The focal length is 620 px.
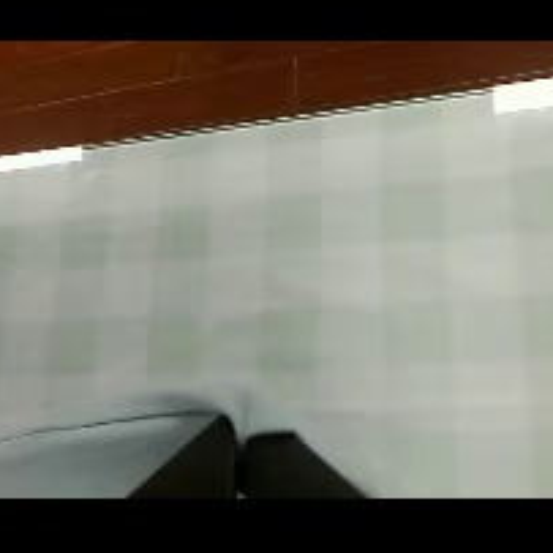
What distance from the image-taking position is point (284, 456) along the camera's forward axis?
0.501 feet

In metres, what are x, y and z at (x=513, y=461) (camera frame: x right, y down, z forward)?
(0.132, 0.104, 0.354)

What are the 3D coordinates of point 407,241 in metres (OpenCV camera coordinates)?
(0.085, -0.023, 0.414)

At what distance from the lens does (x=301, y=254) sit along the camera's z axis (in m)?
0.427

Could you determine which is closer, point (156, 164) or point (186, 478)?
point (186, 478)

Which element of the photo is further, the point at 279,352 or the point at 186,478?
the point at 279,352

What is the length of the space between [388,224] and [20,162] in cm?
30.3

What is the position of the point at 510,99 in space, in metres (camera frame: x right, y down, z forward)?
(0.155, -0.117, 0.432)

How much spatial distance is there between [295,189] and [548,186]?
0.161 meters

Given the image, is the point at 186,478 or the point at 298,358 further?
the point at 298,358

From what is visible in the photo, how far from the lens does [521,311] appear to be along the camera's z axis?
0.384 meters

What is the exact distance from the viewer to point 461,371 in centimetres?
37.7

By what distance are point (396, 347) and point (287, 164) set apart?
0.153 m

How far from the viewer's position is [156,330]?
0.430 meters

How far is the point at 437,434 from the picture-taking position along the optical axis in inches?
14.46

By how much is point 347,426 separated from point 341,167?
0.178m

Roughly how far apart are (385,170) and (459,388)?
155 millimetres

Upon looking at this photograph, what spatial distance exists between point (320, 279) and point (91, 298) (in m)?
0.168

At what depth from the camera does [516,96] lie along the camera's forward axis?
1.417ft

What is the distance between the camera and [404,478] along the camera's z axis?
14.27 inches

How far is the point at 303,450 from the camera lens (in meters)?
0.156
